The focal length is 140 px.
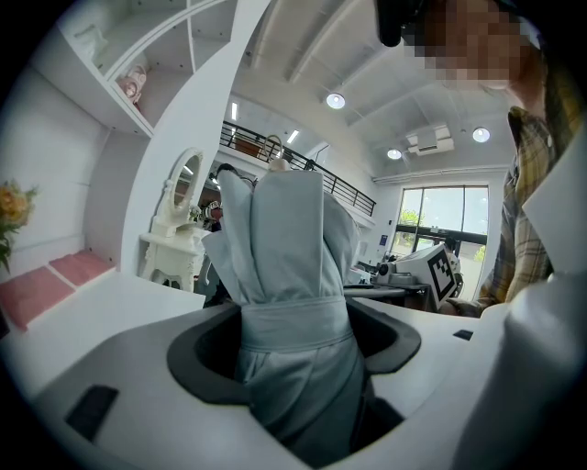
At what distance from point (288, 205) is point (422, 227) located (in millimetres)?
6418

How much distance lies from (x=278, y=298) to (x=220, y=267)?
0.049 m

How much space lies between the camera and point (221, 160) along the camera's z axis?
328.9cm

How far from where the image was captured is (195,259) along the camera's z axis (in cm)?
86.1

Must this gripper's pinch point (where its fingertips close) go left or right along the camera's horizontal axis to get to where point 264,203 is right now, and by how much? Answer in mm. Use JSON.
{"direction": "left", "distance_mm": 28}

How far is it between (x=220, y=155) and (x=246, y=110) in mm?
2246

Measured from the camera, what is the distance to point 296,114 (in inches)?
148.47

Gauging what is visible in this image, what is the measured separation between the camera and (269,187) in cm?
9.4

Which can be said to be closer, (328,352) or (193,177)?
(328,352)

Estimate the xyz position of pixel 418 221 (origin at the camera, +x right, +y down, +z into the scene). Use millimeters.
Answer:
(4846, -521, 4357)

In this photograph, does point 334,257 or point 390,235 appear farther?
point 390,235

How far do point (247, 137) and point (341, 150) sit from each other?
3.394 metres

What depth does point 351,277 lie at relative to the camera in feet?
8.221

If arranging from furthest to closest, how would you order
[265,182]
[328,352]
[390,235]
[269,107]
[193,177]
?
[390,235], [269,107], [193,177], [265,182], [328,352]

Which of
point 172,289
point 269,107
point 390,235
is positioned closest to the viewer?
point 172,289

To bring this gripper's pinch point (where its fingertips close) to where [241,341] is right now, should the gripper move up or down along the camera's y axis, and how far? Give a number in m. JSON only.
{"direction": "down", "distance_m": 0.023}

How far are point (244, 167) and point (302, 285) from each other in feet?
13.716

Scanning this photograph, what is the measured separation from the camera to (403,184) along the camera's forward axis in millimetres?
4860

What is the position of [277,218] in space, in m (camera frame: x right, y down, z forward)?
(-0.011, -0.011, 0.091)

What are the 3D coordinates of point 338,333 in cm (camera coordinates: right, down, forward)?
(2.9, 6.5, 7.8)

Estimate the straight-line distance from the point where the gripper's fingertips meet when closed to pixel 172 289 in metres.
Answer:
0.557

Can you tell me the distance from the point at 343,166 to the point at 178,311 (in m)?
5.904

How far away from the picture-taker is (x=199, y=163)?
1.179 m

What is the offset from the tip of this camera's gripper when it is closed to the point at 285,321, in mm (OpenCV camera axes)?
(-13, -2, -35)

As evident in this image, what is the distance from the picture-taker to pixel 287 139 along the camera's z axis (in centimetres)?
457.0

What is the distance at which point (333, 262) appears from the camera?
3.75 inches

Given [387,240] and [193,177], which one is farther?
[387,240]
